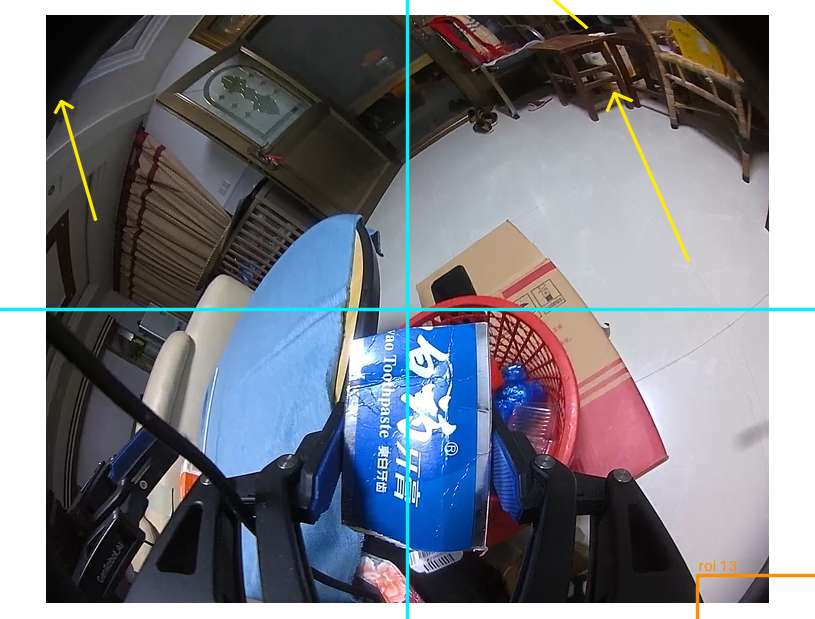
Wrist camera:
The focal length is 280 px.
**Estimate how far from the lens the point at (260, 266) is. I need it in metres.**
2.17 metres

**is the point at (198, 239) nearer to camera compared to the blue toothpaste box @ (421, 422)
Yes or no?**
no

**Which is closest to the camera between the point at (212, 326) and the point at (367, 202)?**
the point at (212, 326)

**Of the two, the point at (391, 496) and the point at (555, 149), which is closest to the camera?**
the point at (391, 496)

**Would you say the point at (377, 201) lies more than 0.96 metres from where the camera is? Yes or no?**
yes

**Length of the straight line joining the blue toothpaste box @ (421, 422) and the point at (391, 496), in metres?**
0.03 metres

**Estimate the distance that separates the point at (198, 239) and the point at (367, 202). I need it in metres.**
2.07 metres

